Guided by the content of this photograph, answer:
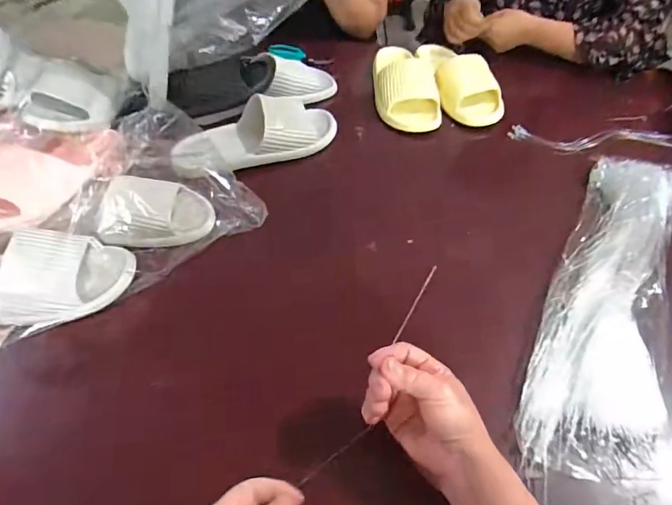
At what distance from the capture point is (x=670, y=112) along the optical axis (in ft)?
2.77

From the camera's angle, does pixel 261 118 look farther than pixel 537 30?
No

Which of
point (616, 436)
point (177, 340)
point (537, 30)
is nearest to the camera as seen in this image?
point (616, 436)

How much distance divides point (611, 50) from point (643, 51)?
6.6cm

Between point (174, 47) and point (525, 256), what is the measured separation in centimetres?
60.4

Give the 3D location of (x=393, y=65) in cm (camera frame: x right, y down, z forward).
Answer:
(10.8, -35.1, 80.9)

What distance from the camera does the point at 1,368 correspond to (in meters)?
0.46

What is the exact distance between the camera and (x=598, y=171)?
65.7 centimetres

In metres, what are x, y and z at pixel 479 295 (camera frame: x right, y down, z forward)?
(0.180, 0.053, 0.540)

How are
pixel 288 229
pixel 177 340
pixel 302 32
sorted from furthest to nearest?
pixel 302 32, pixel 288 229, pixel 177 340

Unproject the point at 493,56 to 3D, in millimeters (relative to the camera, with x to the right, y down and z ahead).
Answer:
(338, -421, 926)

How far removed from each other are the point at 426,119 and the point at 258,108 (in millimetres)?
292

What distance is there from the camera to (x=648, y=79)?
0.89m

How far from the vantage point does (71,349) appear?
0.50 m

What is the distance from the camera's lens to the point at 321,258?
622mm

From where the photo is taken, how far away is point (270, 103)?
684 mm

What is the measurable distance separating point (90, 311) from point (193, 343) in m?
0.13

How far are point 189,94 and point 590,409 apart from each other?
0.71m

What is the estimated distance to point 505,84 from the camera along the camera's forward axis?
92.3cm

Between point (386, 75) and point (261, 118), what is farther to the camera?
point (386, 75)

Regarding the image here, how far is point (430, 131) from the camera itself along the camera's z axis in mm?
755

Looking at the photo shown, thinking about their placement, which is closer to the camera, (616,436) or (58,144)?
(616,436)

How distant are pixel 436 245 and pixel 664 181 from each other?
339 mm
